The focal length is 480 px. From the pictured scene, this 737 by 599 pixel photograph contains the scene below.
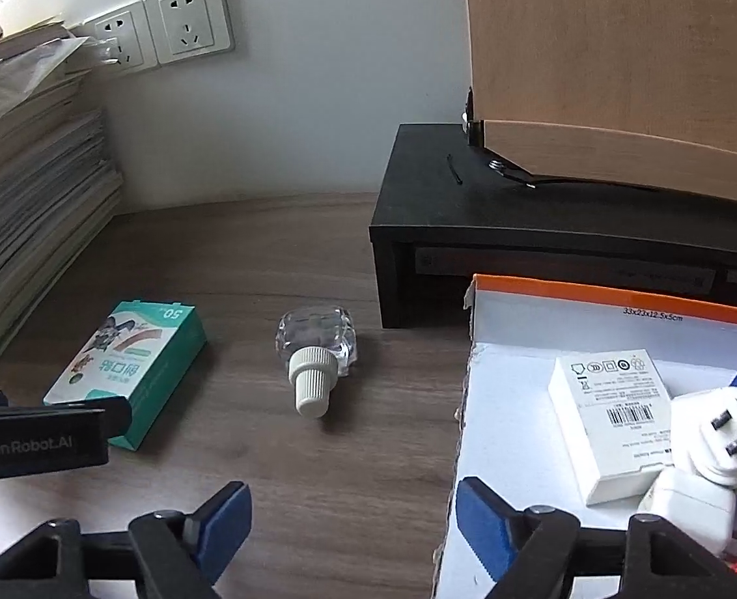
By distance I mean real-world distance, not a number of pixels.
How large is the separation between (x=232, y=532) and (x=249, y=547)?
0.12 metres

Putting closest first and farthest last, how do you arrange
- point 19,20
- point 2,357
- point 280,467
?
point 280,467 → point 2,357 → point 19,20

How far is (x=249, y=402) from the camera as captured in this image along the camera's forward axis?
28.1 centimetres

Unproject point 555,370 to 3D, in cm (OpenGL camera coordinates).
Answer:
(10.1, -3.6, -24.8)

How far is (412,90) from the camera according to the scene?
0.43m

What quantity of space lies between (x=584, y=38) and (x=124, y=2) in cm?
43.6

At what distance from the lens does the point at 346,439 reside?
0.25 metres

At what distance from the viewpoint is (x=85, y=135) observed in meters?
0.45

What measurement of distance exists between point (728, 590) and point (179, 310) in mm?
321

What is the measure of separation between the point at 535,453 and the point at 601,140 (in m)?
0.20

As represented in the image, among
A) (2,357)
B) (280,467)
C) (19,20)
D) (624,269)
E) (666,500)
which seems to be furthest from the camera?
(19,20)

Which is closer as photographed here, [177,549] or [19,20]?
[177,549]

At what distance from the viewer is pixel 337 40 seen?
41.1 centimetres

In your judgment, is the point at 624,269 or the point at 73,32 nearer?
the point at 624,269

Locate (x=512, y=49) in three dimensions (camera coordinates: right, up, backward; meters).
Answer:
(0.093, 0.166, -0.278)

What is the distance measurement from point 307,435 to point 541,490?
128 mm

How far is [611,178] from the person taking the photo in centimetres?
28.5

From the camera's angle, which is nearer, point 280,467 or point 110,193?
point 280,467

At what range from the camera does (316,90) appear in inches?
17.45

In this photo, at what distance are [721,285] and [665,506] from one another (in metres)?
0.26

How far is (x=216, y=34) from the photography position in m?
0.41

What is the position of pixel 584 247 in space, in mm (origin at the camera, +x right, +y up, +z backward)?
(124, 33, -262)

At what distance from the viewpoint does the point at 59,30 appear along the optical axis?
38.8 cm
